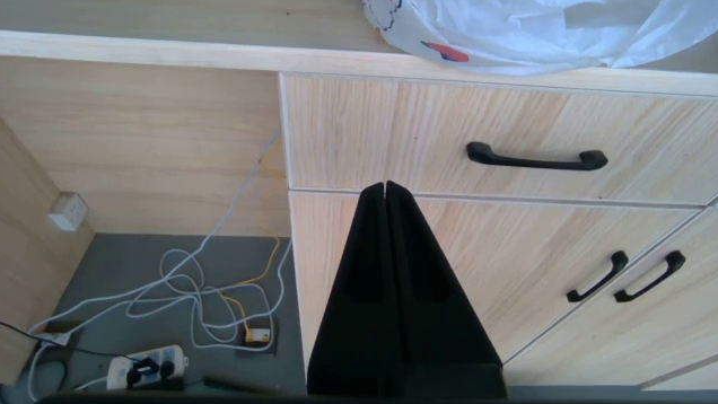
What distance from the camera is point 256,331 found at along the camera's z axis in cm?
102.4

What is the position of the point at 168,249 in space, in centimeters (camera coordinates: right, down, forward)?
(-58.1, 14.9, 114.0)

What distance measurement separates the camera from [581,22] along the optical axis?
21.7cm

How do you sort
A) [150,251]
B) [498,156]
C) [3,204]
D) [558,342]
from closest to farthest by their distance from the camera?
1. [498,156]
2. [558,342]
3. [3,204]
4. [150,251]

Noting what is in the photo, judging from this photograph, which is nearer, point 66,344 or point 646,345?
point 646,345

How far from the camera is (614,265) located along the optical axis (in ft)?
1.497

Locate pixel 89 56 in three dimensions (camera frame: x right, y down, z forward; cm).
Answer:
(-18.7, -10.1, 26.0)

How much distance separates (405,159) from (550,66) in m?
0.128

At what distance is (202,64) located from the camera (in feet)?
0.849

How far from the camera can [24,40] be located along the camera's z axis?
0.832 ft

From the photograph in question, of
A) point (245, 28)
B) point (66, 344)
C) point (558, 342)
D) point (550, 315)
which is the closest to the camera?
point (245, 28)

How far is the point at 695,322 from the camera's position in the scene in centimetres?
63.9

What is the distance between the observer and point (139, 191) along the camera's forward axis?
101.5 cm

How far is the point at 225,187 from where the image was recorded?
1.013 meters

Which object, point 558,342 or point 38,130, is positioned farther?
point 38,130

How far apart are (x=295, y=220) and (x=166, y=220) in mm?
886

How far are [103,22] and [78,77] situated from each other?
0.639m

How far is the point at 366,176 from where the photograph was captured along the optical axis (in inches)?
13.40

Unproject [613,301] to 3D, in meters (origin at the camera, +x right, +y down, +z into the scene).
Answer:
(0.386, 0.151, 0.553)

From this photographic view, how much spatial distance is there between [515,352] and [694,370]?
20.36 inches

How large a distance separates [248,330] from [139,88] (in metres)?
0.660

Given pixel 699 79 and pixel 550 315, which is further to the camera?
pixel 550 315

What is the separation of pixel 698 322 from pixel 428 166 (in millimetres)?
662
